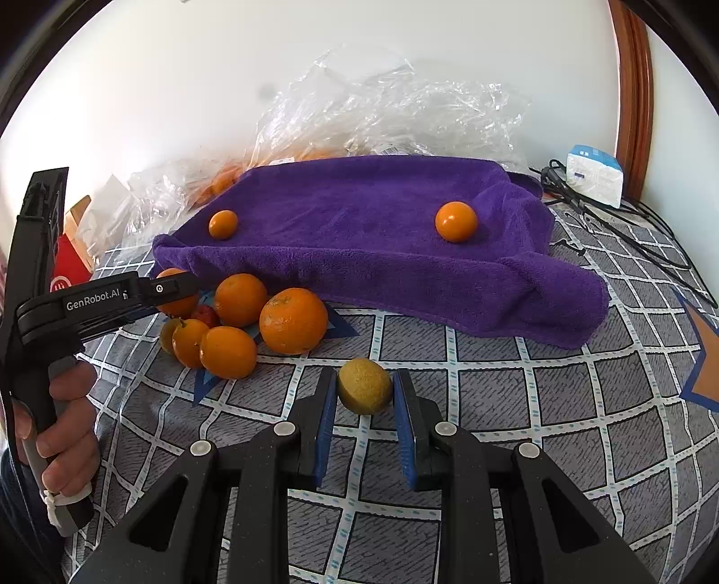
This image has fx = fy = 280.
If the round orange fruit at (293,319) is pushed straight away from the small brownish-green fruit at (166,335), which way does the round orange fruit at (293,319) slide in the image, right or left?
right
From which side should air be blown at the small brownish-green fruit at (166,335) to move it away from the photo's middle, left or right?
right
To slip past the grey checked cloth at (475,382) without contact, should the gripper travel along the right or left part of the frame?
left
